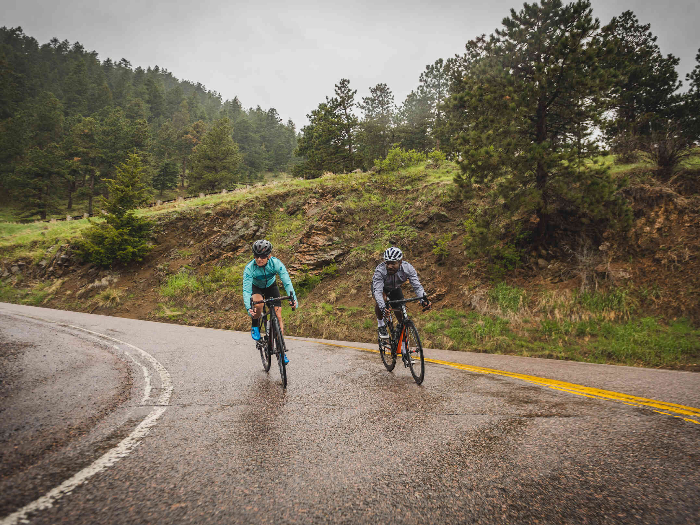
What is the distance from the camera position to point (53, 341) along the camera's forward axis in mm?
6900

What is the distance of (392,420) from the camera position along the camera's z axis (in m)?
3.33

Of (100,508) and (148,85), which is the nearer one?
(100,508)

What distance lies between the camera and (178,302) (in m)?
16.3

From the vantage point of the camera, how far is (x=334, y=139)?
1088 inches

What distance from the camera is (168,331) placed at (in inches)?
414

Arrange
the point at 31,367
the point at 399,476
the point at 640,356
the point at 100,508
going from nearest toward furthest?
the point at 100,508 < the point at 399,476 < the point at 31,367 < the point at 640,356

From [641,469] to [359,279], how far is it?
11.9 metres

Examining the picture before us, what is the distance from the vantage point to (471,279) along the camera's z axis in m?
11.8

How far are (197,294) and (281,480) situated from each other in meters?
15.9

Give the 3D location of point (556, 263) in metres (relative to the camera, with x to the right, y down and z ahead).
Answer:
(6.89, 0.05, 10.75)

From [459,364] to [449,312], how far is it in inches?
179

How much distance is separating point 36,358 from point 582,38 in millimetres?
14665

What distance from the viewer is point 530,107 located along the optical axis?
9.81 metres

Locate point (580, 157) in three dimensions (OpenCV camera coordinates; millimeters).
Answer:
(6752, -3102, 9468)

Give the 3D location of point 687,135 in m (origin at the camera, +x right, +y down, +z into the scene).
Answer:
(12.45, -4.70, 12.01)

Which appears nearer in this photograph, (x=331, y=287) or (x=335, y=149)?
(x=331, y=287)

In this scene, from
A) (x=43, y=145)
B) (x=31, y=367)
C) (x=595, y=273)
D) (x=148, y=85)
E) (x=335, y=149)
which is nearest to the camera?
(x=31, y=367)

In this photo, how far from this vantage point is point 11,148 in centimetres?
4383

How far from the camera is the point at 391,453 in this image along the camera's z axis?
2640mm

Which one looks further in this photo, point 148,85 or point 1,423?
point 148,85

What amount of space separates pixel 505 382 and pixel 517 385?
0.19 metres

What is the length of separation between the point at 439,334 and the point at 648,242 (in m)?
6.94
